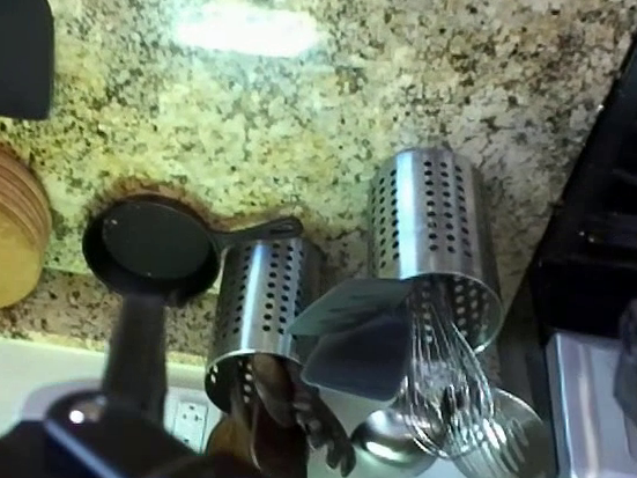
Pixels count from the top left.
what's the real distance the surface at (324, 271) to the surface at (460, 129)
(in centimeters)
23.7 centimeters.
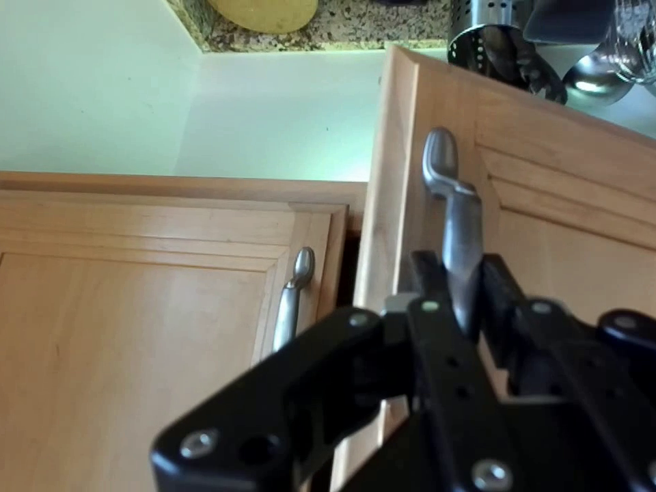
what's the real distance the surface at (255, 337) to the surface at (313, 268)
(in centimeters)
6.6 centimeters.
